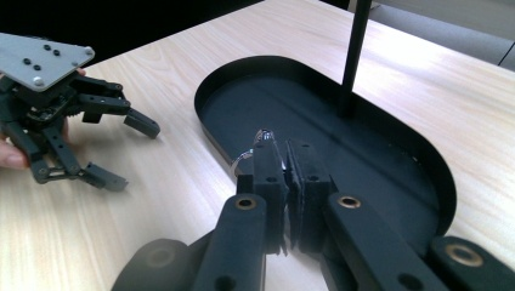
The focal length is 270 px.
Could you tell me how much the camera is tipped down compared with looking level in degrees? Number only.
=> 49
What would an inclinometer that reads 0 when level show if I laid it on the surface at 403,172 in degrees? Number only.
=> 1
